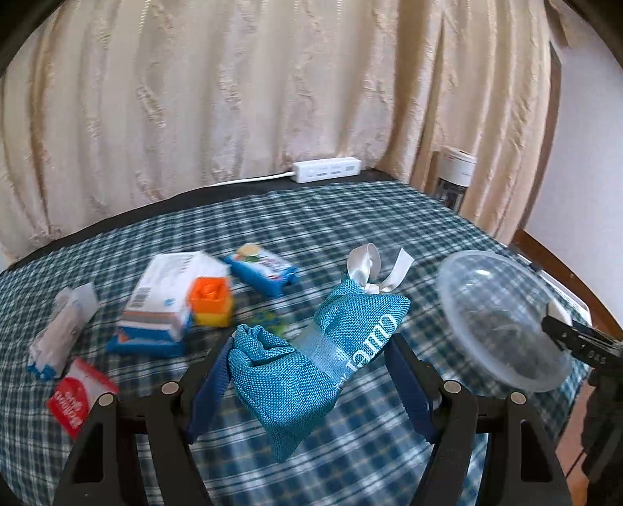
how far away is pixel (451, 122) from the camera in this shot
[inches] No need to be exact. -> 25 inches
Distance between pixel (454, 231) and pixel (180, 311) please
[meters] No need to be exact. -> 0.45 meters
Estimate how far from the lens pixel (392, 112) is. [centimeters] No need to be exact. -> 57 centimeters
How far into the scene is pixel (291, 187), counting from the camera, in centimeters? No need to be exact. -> 53 centimeters
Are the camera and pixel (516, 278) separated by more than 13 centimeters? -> yes
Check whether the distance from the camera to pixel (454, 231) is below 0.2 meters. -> no
